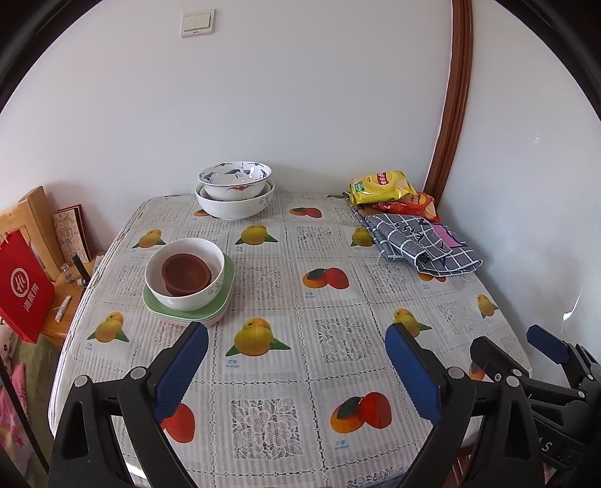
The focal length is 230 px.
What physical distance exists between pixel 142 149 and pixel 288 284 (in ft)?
1.900

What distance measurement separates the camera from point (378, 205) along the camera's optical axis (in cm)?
62.0

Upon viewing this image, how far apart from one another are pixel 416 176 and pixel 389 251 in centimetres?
46.0

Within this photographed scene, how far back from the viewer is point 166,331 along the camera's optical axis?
0.966ft

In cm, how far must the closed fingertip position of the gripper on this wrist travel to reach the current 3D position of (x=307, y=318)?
22.2

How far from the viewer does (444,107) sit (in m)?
0.543

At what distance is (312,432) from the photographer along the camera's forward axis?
0.706ft

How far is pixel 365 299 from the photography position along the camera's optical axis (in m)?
0.384

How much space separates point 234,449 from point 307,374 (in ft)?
0.450

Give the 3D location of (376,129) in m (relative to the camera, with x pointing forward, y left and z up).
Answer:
(0.597, -0.244, 0.405)

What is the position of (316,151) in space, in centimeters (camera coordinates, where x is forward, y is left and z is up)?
(62.0, -5.9, 32.0)

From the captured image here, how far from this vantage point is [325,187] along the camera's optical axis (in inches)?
27.40

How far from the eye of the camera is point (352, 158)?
649mm

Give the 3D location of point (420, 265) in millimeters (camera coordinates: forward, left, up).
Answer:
(430, -255, -8)

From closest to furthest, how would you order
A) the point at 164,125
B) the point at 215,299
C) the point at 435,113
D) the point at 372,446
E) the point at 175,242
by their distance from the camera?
the point at 372,446, the point at 215,299, the point at 175,242, the point at 164,125, the point at 435,113

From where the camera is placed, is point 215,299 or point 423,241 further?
point 423,241

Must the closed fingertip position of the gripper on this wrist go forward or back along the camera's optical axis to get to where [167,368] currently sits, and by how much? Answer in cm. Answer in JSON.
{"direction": "back", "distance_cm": 5.7}

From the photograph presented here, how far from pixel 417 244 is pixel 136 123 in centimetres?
78.5

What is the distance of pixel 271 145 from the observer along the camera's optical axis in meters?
0.589

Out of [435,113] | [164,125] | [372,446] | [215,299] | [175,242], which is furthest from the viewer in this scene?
[435,113]

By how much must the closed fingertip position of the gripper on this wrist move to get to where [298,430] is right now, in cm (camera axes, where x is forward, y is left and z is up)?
(8.6, -0.2, -16.1)

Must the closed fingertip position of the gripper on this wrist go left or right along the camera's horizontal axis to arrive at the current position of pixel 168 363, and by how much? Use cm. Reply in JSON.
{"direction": "left", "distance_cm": 5.1}

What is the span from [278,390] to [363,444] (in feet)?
0.422

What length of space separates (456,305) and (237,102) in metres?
0.713

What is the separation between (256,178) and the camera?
0.577 meters

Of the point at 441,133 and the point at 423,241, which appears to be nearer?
the point at 423,241

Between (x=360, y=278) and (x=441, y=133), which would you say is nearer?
(x=360, y=278)
